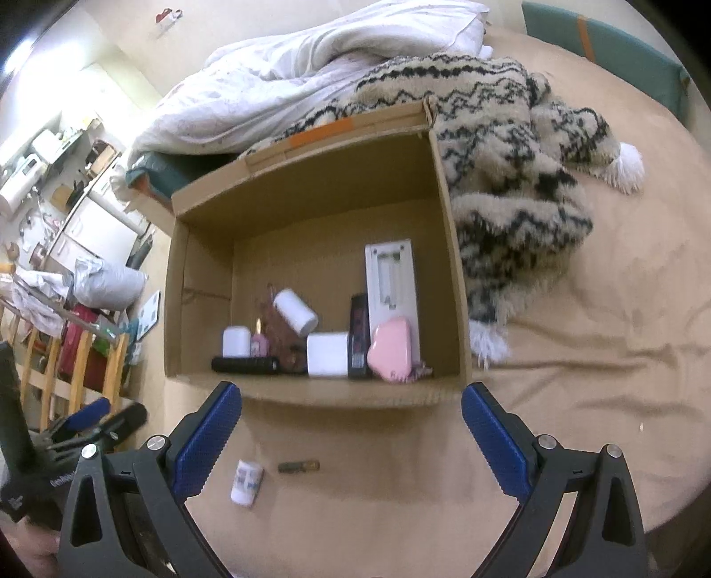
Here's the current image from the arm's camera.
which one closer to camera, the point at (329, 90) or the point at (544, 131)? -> point at (544, 131)
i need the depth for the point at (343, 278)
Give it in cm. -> 27.9
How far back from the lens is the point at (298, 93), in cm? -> 44.0
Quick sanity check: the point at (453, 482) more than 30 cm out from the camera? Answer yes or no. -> No
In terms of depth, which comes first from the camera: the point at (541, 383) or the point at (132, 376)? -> point at (541, 383)
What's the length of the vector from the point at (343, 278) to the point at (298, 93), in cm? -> 46.8
